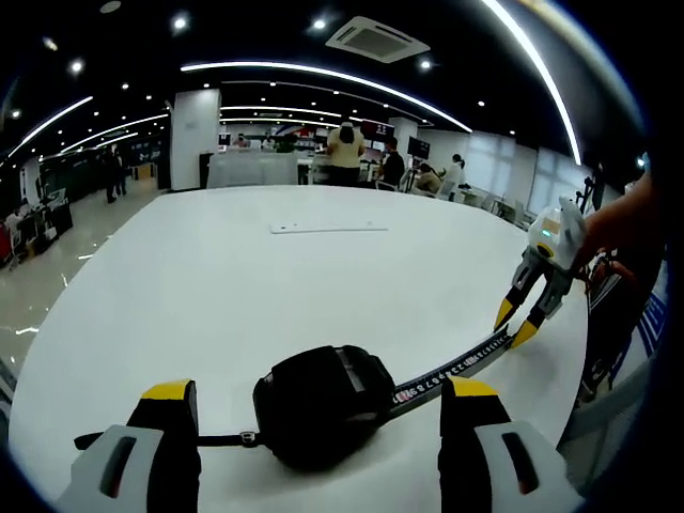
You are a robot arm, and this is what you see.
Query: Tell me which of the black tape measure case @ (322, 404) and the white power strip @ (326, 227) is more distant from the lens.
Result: white power strip
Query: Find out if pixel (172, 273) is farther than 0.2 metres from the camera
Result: Yes.
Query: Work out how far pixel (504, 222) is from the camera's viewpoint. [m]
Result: 1.20
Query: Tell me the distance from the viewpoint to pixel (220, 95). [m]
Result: 4.06
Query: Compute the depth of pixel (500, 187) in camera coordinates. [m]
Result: 4.36
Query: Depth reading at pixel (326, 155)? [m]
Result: 2.95
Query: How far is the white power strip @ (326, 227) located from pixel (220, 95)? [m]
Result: 6.39
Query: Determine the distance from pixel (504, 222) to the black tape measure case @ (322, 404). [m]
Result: 1.69
